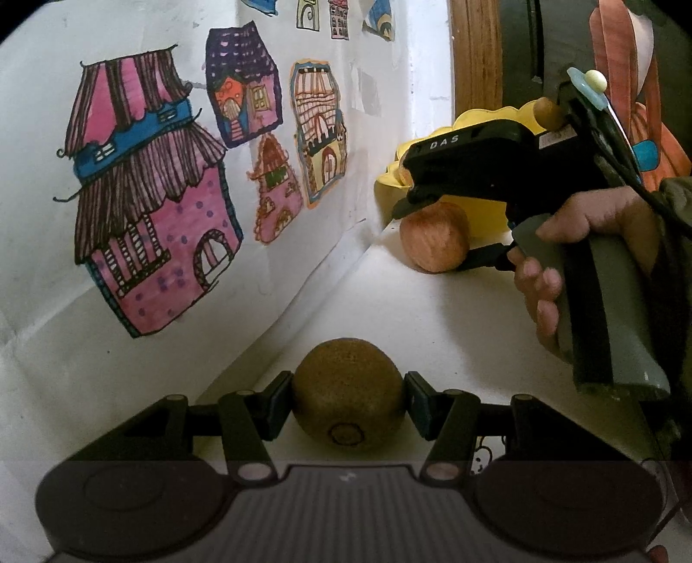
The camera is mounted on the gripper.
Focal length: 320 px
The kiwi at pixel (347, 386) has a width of 0.05 metres.
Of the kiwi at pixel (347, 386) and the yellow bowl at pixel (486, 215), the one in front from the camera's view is the kiwi.
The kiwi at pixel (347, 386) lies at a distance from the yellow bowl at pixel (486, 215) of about 0.24 metres.
